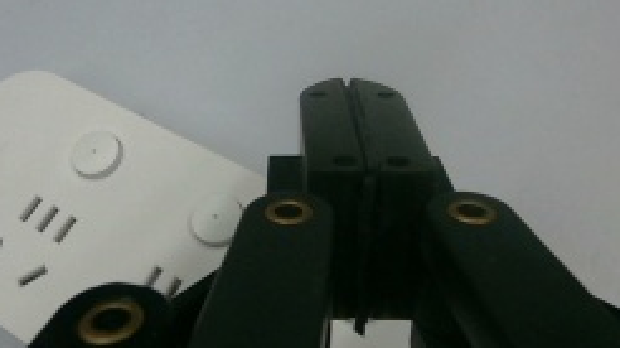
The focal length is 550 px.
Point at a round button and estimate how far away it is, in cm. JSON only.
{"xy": [97, 147], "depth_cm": 15.9}
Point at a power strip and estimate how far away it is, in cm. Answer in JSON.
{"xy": [61, 200], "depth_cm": 15.4}
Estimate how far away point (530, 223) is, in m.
0.174
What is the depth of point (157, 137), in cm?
16.2
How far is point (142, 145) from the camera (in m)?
0.161
